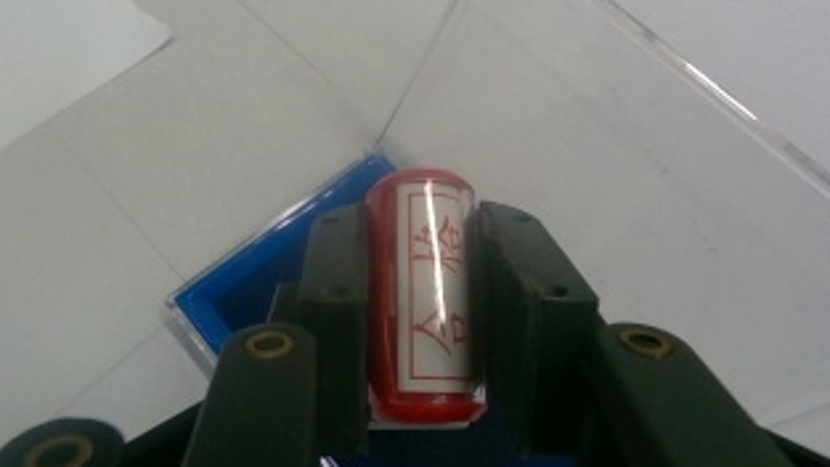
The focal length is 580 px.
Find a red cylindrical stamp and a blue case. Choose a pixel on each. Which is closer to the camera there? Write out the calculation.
Red cylindrical stamp: pixel (425, 301), depth ≈ 8.8 cm
Blue case: pixel (247, 301), depth ≈ 17.6 cm
Compare the depths: 8.8 < 17.6
Closer: red cylindrical stamp
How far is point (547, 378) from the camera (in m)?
0.073
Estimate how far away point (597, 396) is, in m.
0.067
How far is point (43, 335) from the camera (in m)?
0.182
